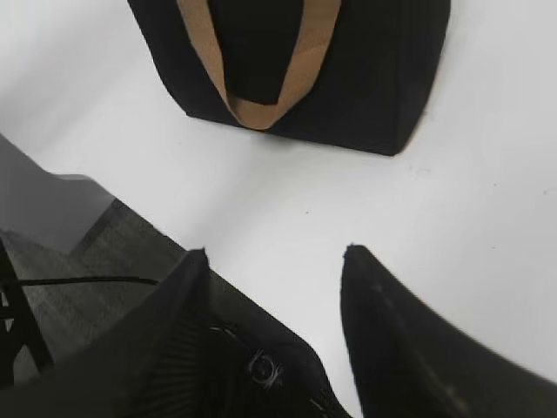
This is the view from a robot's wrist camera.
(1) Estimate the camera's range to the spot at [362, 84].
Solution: About 33.3cm
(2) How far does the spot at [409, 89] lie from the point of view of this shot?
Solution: About 34.6cm
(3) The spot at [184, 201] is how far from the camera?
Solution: About 44.5cm
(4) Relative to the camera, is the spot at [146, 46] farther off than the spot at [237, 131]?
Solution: Yes
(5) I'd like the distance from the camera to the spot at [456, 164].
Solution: About 38.1cm
